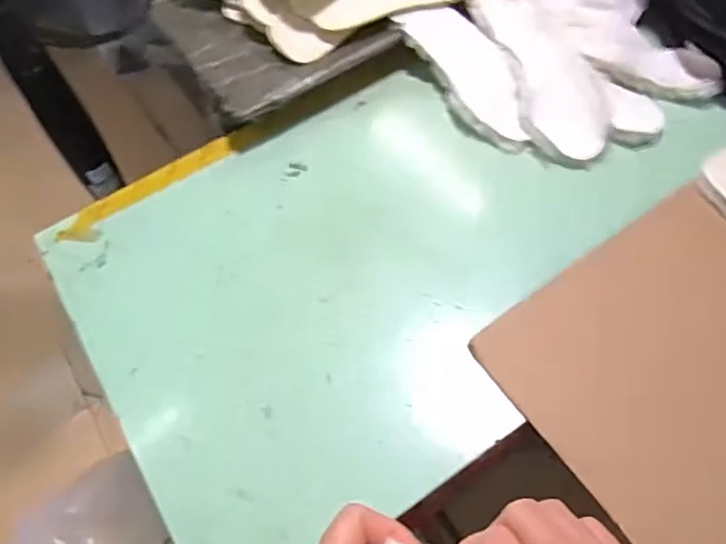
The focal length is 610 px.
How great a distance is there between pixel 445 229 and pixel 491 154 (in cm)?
12.8

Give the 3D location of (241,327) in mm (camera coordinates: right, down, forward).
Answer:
(-128, 60, 657)

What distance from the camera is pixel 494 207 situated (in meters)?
0.677

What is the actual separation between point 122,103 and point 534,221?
1530 millimetres

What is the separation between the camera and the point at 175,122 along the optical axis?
191.6cm

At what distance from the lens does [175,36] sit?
34.61 inches

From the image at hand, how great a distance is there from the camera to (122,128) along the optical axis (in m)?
1.866

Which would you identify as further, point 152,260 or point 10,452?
point 10,452

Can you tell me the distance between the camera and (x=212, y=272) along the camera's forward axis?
692 millimetres

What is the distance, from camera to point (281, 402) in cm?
61.1

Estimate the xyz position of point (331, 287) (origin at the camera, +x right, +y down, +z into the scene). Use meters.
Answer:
(-0.032, 0.017, 0.656)

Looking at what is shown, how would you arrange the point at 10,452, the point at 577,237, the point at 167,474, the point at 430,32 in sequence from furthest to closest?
the point at 10,452
the point at 430,32
the point at 577,237
the point at 167,474

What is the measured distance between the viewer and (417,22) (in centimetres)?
79.0

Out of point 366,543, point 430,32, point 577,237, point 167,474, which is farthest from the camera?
point 430,32

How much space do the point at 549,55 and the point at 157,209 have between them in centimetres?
51.2

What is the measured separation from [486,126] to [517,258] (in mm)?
199

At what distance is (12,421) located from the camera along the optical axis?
1.382 m

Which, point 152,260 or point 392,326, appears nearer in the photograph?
point 392,326

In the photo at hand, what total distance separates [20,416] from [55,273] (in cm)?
82.7

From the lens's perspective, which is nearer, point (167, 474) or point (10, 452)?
point (167, 474)

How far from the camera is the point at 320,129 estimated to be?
2.614 feet

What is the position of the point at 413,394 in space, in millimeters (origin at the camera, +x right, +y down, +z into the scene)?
(51, 122, 595)

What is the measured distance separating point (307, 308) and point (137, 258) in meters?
0.218
